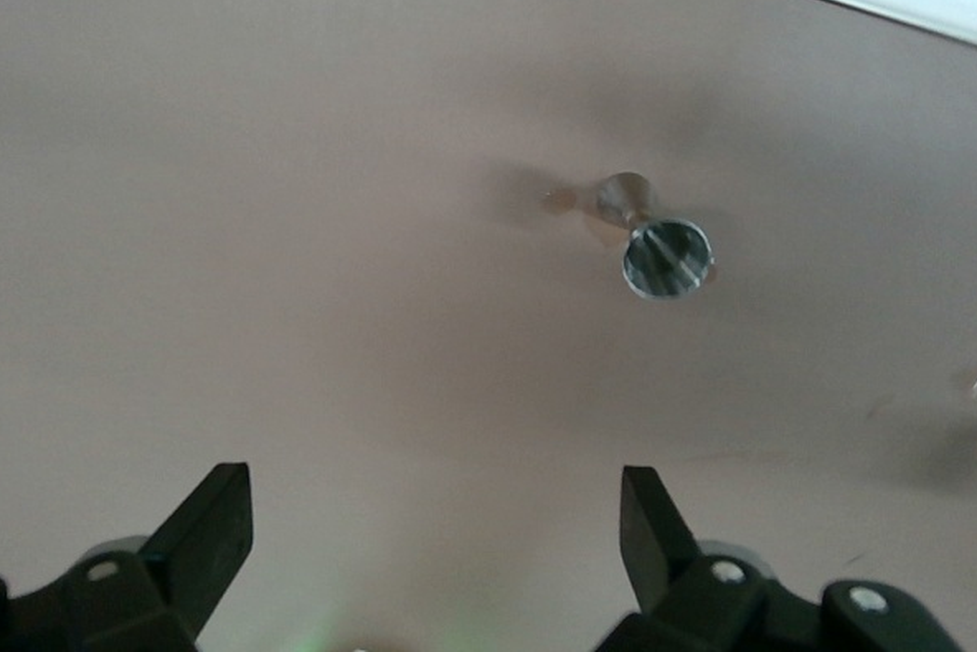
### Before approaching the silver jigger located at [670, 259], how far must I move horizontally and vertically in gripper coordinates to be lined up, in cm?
right: 12.3, up: 4.6

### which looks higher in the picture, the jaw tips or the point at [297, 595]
the jaw tips

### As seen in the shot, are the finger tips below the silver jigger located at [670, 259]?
yes

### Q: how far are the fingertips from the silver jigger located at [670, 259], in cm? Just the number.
24.7

